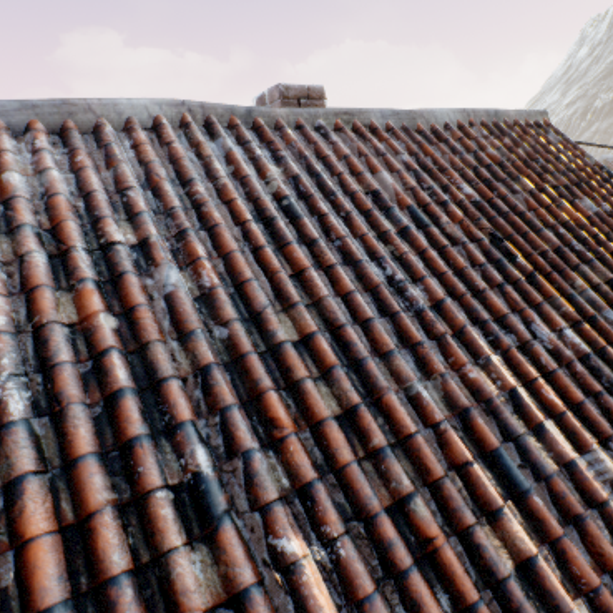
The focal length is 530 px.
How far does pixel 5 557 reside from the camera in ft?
6.34

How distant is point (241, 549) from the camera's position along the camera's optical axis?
2.06 meters

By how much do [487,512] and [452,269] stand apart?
162cm

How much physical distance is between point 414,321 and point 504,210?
172 centimetres

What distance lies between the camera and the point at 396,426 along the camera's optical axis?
2568 mm

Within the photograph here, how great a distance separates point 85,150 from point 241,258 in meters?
1.23

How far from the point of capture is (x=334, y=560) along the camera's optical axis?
2.13m

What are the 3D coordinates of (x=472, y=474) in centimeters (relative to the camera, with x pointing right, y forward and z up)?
(77, 248, -76)

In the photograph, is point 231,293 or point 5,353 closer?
point 5,353

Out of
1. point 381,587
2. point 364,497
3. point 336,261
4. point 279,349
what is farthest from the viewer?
point 336,261

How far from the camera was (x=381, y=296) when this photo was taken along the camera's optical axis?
3.10 metres

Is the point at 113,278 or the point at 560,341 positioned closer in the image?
the point at 113,278

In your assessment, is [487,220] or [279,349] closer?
[279,349]

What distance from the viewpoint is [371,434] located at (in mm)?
2480

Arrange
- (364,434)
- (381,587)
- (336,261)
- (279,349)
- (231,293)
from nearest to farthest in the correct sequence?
(381,587) < (364,434) < (279,349) < (231,293) < (336,261)

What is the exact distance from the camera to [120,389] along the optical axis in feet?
7.65

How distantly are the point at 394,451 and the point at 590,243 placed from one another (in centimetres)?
283

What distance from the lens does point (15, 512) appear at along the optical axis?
199 cm

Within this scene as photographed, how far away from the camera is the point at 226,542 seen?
206 centimetres

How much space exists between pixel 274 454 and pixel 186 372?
1.78 feet

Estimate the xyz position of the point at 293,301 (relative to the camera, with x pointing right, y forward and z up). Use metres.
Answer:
(-0.06, 2.88, 0.04)

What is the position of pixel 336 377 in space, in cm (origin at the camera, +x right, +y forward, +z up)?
(16, 264, -33)

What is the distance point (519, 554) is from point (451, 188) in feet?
9.02
